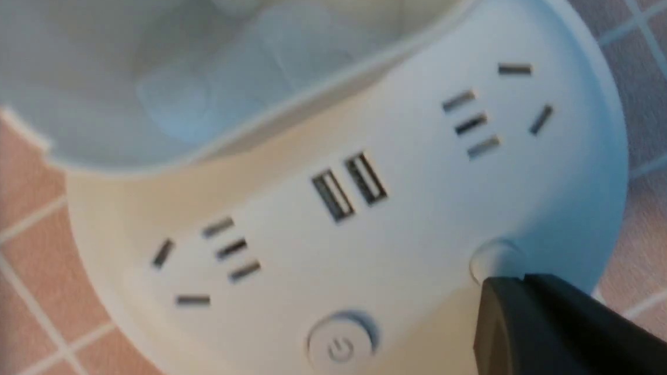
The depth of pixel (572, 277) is 124 millimeters.
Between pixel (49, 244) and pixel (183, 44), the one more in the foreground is pixel (183, 44).
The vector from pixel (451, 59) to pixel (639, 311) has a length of 100 millimeters.
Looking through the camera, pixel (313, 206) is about 116 millimeters away.
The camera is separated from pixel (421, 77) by 112 millimeters.
